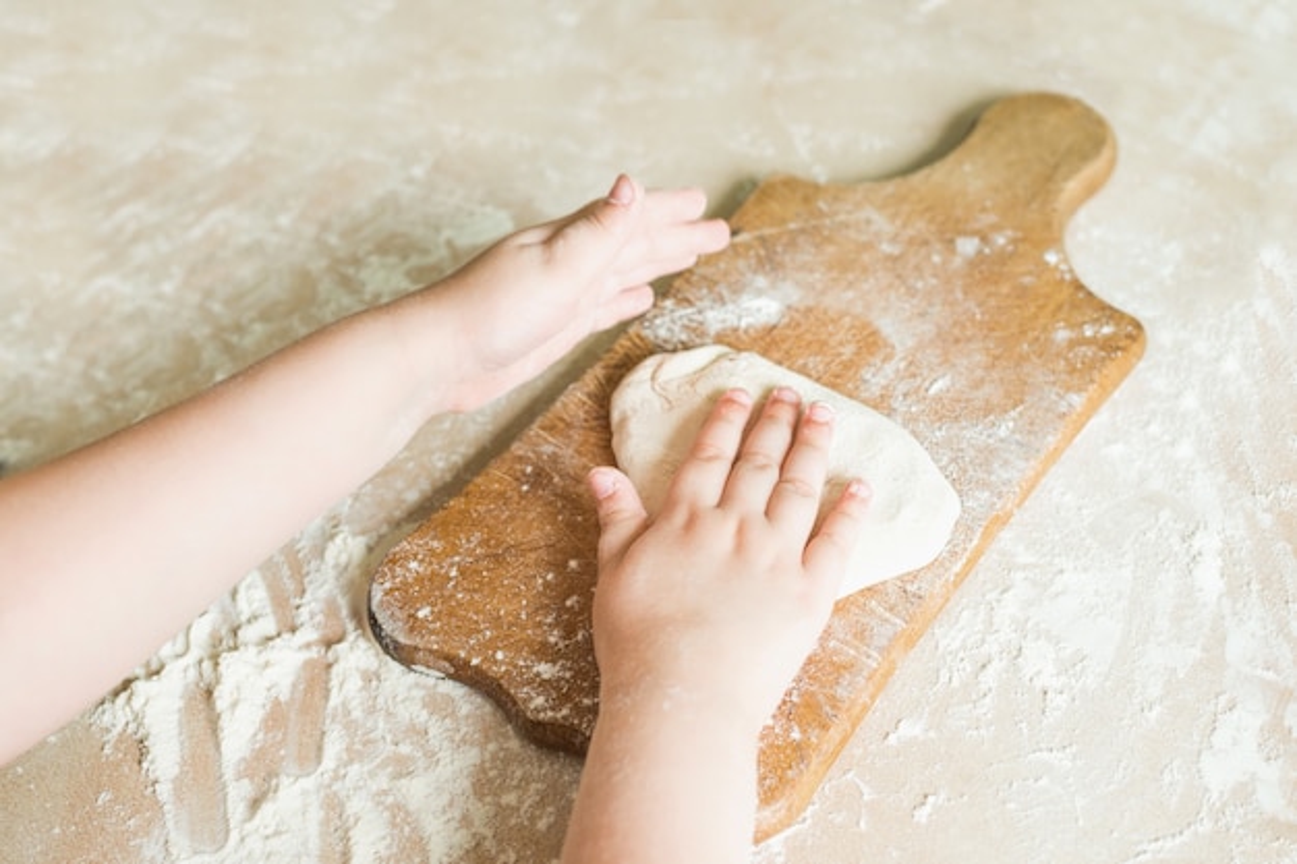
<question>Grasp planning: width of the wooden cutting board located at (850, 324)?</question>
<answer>Roughly 6.2 inches.</answer>
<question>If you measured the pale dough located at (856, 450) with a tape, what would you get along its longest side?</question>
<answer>Roughly 5.0 inches.</answer>
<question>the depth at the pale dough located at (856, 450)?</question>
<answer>Roughly 26.2 inches.</answer>
